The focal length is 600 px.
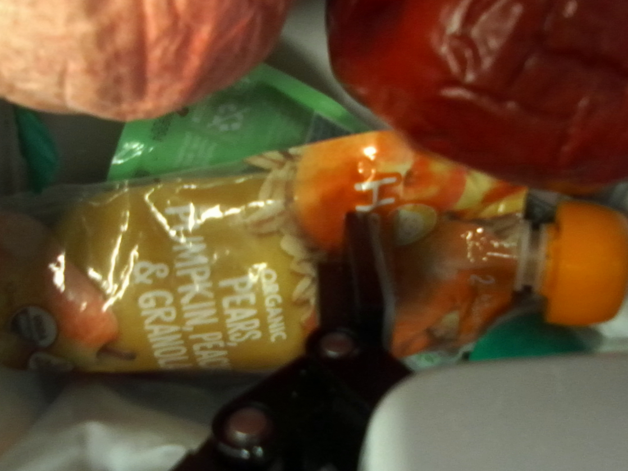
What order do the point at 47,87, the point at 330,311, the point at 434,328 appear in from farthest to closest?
the point at 434,328, the point at 330,311, the point at 47,87

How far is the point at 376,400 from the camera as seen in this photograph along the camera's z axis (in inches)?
3.82

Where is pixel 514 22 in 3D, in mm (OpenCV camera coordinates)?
(32, -34, 96)

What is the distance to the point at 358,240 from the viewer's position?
0.135 meters

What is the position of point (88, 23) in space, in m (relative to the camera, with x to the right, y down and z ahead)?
(-0.031, -0.029, 0.081)

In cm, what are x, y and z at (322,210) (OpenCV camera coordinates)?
(0.2, -0.6, 15.2)

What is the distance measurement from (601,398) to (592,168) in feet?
0.165

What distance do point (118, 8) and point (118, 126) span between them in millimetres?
72

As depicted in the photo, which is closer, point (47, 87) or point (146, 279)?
point (47, 87)

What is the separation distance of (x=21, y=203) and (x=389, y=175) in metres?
0.093

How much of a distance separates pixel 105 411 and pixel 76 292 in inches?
1.22

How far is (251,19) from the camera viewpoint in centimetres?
9.2

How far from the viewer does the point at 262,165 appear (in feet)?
0.487

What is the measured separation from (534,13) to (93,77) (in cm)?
6.9

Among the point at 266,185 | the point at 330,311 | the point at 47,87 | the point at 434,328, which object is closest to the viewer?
the point at 47,87

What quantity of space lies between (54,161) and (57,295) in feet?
0.109

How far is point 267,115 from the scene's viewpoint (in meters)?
0.150

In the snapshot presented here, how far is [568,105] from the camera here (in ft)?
0.341

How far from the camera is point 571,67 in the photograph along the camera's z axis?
3.94 inches

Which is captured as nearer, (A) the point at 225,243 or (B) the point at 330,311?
(B) the point at 330,311

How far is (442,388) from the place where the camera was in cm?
8.1

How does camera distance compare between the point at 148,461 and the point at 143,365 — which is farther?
the point at 143,365

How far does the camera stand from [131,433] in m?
0.143
